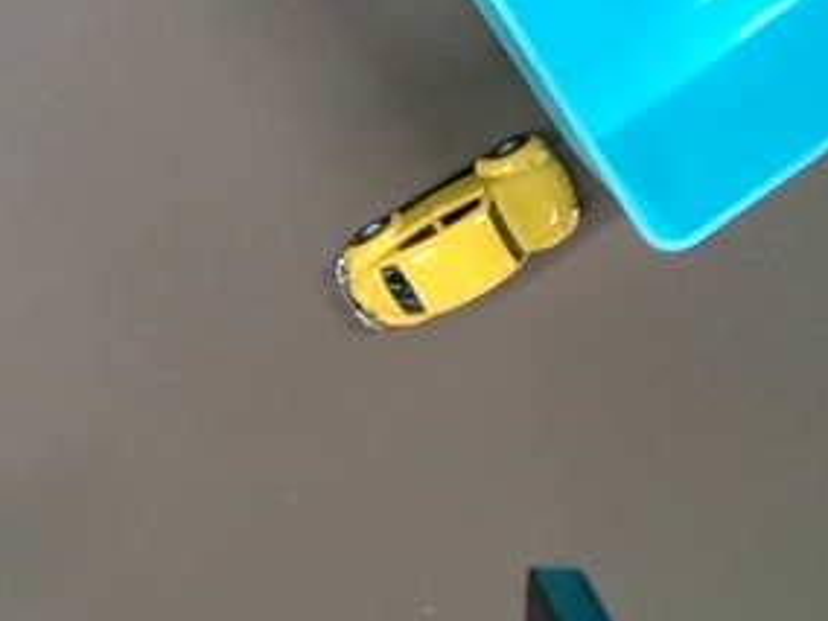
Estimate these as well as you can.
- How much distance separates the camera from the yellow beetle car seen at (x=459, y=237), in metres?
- It's 0.470 m away.
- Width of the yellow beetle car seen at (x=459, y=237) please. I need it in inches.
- About 1.9 in across.
